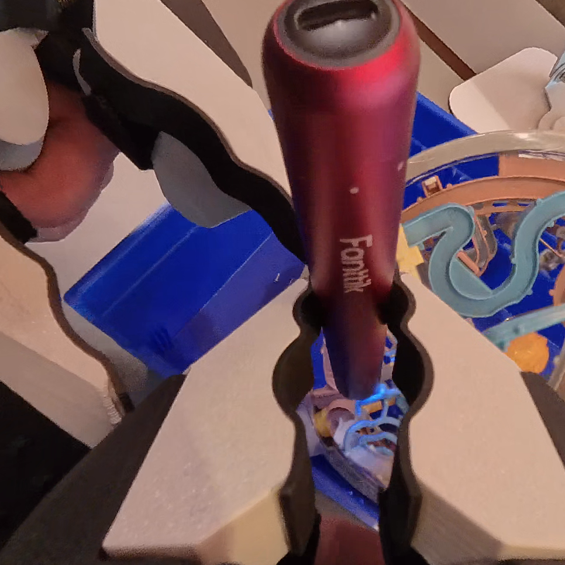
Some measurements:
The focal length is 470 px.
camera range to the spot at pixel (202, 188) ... 0.164 metres
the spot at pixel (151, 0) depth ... 0.139 metres
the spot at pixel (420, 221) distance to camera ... 0.195 metres
